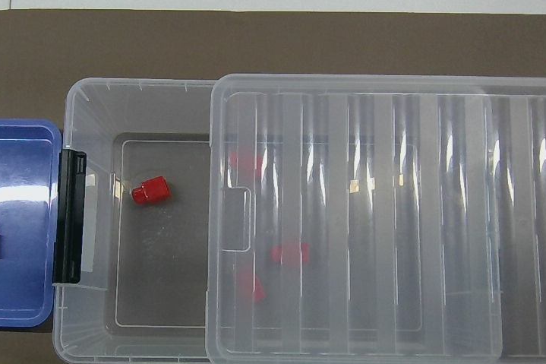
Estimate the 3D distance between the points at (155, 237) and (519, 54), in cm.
69.2
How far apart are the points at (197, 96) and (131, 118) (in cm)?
11.8
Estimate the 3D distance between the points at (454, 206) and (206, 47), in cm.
48.5
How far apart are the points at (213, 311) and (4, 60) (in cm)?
58.1
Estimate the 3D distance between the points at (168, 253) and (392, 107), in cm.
40.6
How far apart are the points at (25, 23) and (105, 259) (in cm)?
43.0
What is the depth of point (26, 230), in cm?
85.0
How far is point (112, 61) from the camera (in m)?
0.89
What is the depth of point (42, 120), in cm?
85.9
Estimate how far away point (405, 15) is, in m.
0.90
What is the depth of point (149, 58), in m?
0.89
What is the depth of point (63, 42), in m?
0.89
